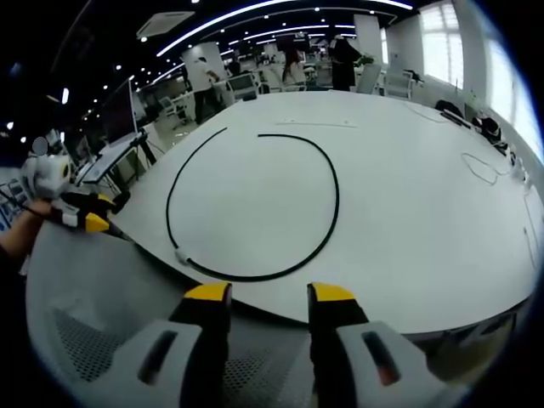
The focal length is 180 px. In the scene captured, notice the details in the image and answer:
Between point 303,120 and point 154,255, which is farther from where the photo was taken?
point 303,120

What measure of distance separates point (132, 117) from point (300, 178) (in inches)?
25.52

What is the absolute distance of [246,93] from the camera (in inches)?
106.07

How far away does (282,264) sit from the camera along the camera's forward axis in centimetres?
24.6

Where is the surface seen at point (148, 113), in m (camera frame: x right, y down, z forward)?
(-3.693, -2.786, 3.925)

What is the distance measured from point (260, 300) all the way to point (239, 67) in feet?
11.121

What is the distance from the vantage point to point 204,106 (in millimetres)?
3629

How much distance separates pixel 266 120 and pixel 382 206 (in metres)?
0.568

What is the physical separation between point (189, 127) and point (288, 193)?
4428 mm

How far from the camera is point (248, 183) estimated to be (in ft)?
1.287

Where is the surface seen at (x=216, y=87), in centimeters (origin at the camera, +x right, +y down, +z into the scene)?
(-121.6, -262.4, 322.7)

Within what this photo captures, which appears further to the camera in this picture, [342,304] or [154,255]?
[154,255]

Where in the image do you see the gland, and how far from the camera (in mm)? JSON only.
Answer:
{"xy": [180, 256], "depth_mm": 267}

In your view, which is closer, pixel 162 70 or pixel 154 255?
pixel 154 255

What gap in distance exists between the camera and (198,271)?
0.851ft

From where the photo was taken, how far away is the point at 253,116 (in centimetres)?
74.2

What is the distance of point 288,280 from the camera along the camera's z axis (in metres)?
0.228

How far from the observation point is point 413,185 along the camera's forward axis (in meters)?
0.292
